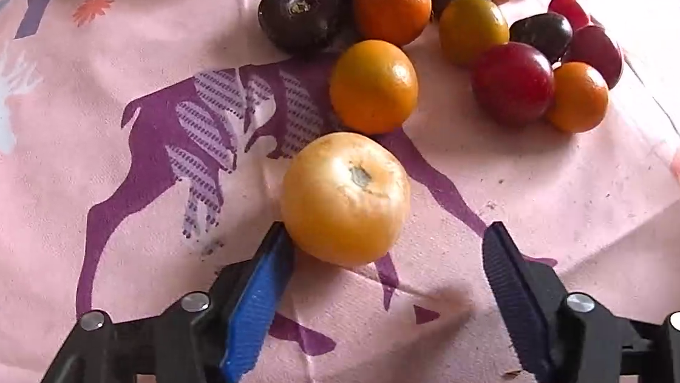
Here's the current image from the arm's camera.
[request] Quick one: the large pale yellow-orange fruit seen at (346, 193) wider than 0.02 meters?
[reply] Yes.
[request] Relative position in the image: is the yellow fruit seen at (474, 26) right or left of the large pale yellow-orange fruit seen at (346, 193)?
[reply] right
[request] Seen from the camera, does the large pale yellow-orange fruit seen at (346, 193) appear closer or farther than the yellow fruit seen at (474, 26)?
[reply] closer
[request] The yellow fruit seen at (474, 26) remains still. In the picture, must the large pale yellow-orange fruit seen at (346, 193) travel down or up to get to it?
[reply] up
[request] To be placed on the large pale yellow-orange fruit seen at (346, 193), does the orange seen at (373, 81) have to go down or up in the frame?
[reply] down
